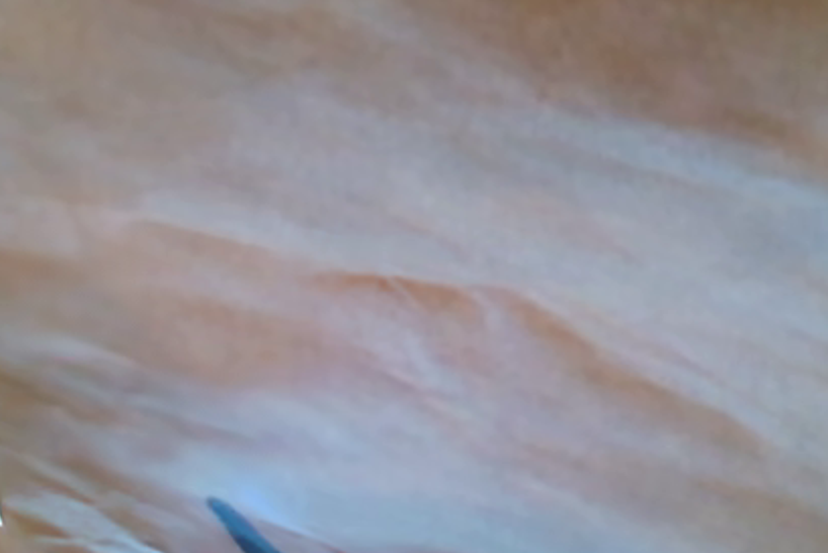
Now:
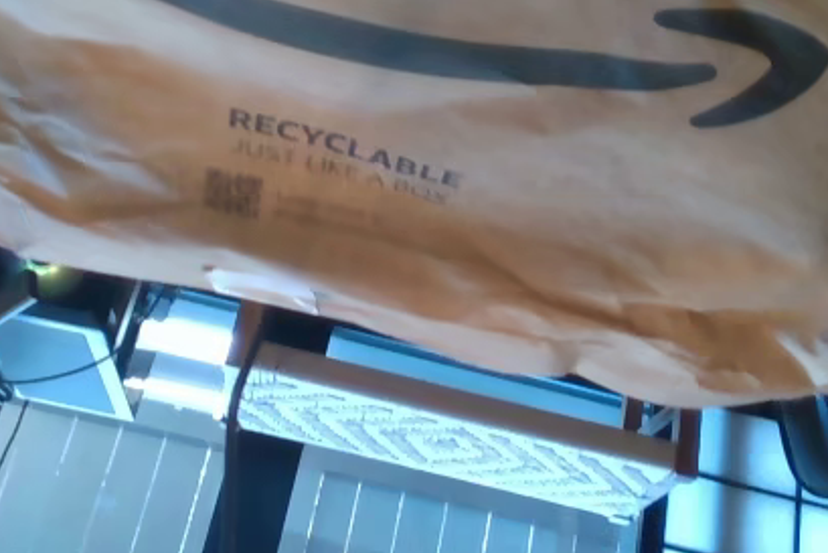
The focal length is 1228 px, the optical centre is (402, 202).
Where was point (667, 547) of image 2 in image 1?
out of view
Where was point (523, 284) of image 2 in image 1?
out of view
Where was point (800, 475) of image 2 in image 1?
out of view
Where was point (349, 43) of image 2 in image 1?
out of view
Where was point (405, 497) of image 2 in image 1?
out of view
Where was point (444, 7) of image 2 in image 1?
out of view
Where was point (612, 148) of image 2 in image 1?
out of view
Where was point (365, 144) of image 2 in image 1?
out of view
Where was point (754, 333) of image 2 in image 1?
out of view
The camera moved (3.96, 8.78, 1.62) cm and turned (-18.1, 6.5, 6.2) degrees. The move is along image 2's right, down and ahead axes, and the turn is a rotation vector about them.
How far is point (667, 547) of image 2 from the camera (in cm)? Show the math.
Match in image 1: out of view, so can't triangulate
Depth ≈ 240.4 cm
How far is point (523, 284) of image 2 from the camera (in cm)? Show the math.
Match in image 1: out of view, so can't triangulate
Depth ≈ 51.9 cm
